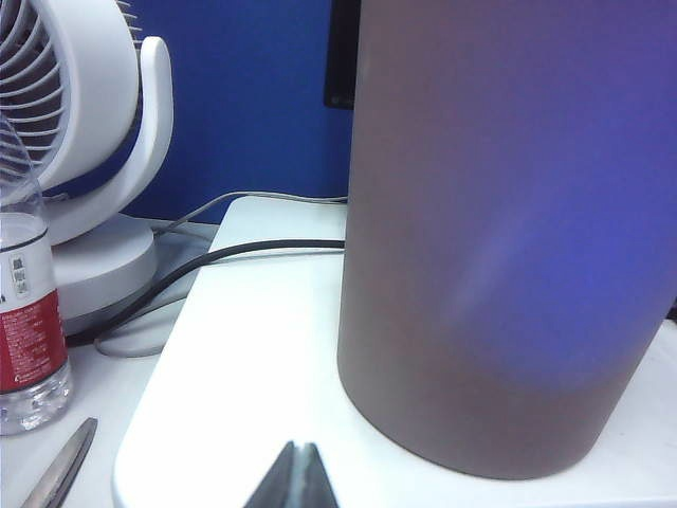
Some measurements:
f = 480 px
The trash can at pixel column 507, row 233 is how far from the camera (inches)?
7 inches

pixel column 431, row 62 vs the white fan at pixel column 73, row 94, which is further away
The white fan at pixel column 73, row 94

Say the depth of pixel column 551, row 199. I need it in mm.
176 millimeters

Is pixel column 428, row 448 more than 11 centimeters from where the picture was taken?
Yes

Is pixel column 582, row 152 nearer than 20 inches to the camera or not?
Yes

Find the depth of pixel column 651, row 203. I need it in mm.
176 millimeters

